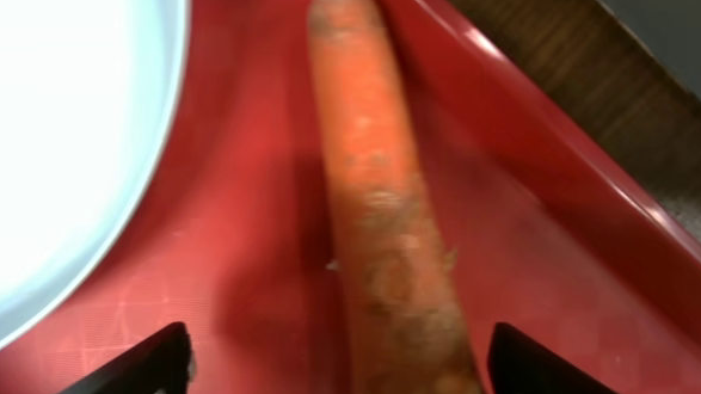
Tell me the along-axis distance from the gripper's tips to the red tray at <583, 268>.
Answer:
2.0 centimetres
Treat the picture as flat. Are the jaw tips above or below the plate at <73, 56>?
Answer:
Below
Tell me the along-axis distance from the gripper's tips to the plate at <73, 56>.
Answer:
3.4 centimetres
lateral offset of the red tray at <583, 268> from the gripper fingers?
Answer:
Right 6.9 centimetres
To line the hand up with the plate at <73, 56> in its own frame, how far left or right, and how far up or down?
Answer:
Left 6.8 centimetres, up 6.3 centimetres
